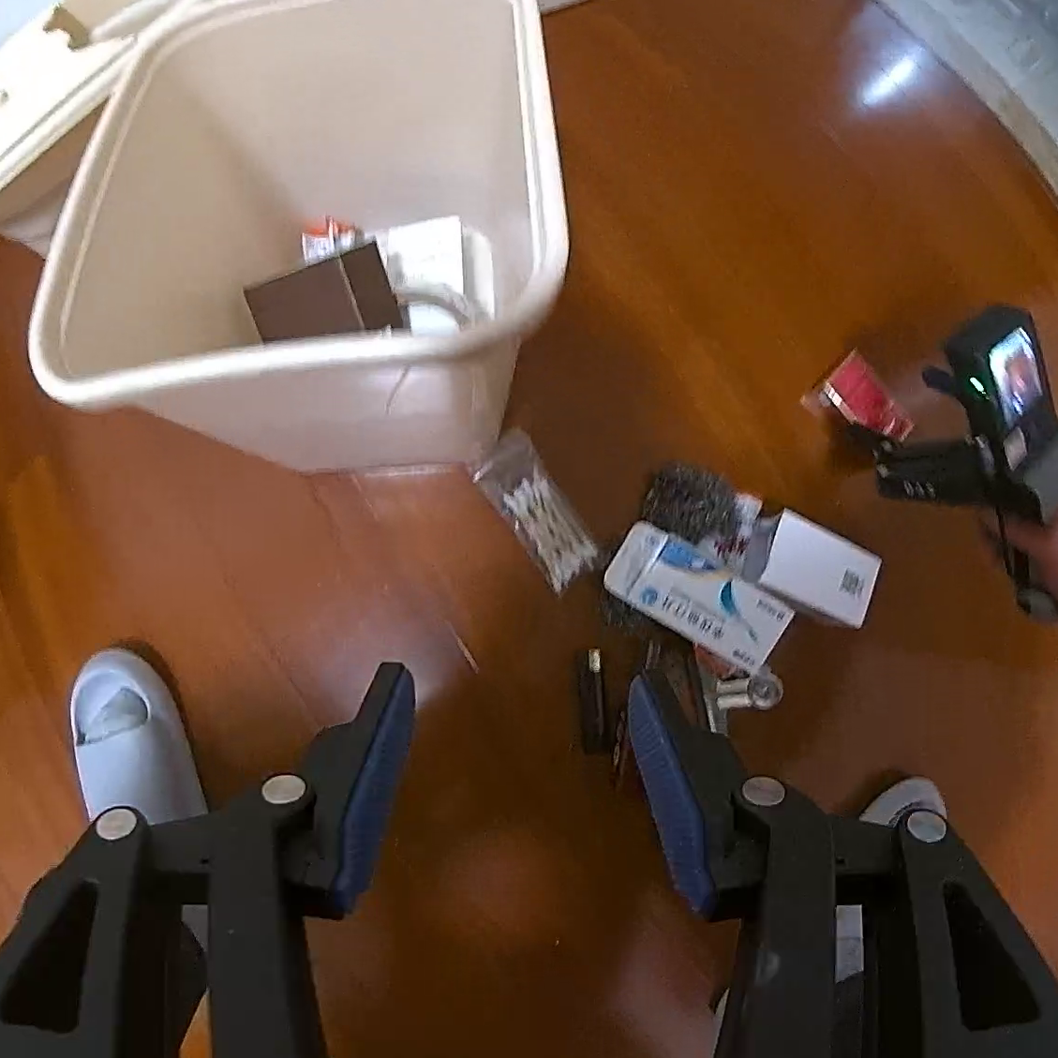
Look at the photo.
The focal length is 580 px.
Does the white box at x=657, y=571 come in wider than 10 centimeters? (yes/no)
no
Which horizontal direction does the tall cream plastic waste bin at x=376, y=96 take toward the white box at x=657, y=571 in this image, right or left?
right
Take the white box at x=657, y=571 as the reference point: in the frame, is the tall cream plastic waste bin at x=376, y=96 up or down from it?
up
